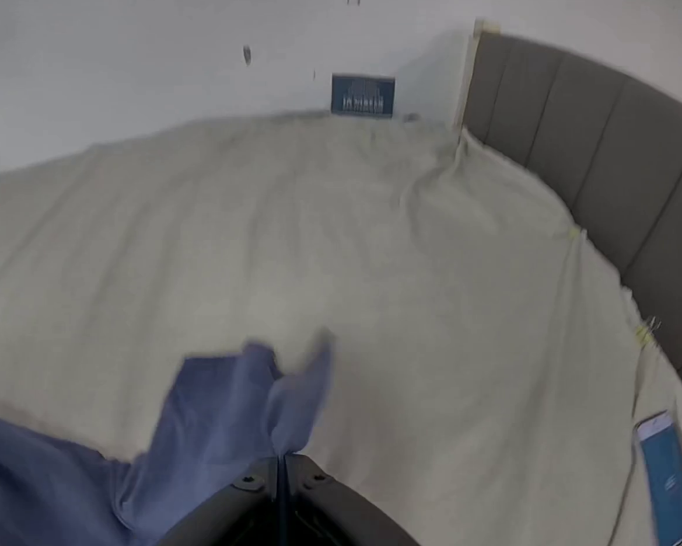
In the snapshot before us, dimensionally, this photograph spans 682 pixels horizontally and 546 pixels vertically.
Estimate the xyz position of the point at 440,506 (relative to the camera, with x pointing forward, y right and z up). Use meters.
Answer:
(0.193, 0.079, -0.162)

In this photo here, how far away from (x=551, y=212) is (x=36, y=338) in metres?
0.728

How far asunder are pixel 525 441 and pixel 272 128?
738 mm

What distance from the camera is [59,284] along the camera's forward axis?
305mm

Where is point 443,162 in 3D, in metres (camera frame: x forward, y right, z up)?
(0.599, 0.196, 0.210)

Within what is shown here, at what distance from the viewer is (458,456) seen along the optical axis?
0.727 ft

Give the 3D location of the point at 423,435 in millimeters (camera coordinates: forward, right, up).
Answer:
(233, 68, -123)

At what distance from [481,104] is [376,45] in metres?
0.313

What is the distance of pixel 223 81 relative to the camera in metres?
0.763

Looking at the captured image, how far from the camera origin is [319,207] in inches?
17.71

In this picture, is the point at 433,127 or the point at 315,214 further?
the point at 433,127

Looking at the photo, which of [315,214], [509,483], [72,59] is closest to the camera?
[509,483]

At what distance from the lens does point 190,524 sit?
0.055m

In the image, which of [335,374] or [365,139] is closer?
[335,374]

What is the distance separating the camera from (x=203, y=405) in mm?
224

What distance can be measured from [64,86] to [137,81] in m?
0.236

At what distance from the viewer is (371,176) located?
0.534 meters

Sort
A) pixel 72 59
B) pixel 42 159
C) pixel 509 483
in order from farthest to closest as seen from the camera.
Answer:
pixel 42 159
pixel 72 59
pixel 509 483

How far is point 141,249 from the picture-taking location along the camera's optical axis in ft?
1.188

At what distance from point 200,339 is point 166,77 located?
2.648 feet

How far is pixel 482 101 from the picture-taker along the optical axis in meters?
0.722

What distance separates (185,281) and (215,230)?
9.3 centimetres

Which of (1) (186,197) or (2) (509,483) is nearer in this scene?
(2) (509,483)
